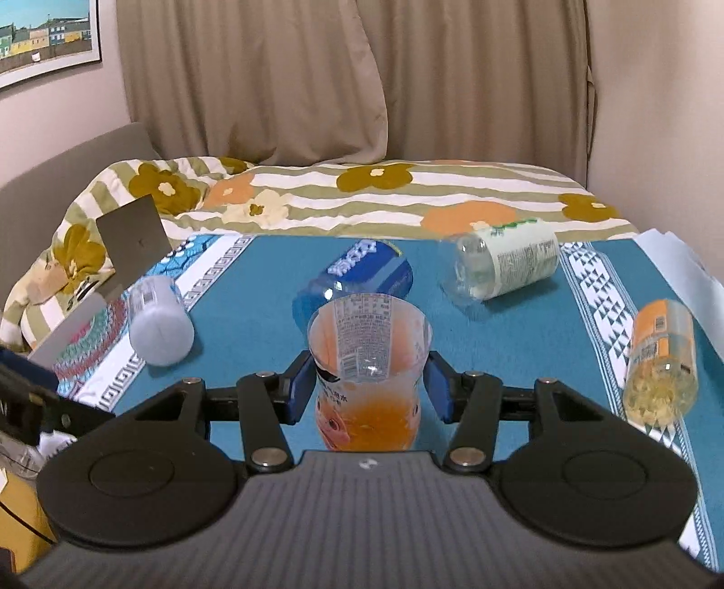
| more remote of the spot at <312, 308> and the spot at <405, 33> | The spot at <405, 33> |
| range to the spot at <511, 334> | 26.1 cm |
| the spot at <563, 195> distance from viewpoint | 92.0 cm |
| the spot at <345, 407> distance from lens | 11.7 cm |
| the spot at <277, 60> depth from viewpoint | 118.0 cm |
